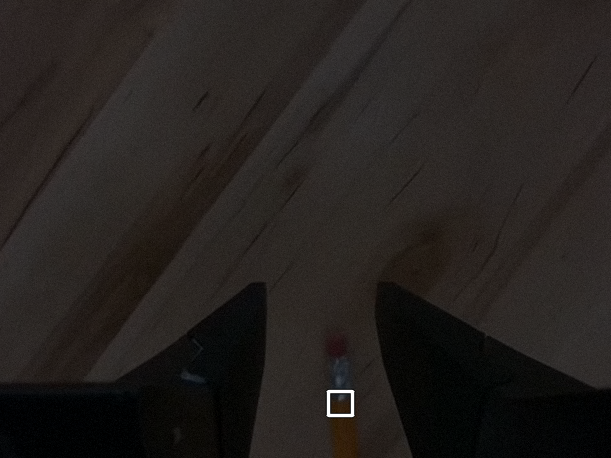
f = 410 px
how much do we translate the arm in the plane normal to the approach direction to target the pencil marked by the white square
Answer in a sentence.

Lining up the fingers on the pencil marked by the white square means moving them 0.6 centimetres to the right and 4.5 centimetres down.

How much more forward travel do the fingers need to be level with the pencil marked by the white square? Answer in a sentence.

The approach-axis offset between the TCP and the pencil marked by the white square is 1.3 centimetres.

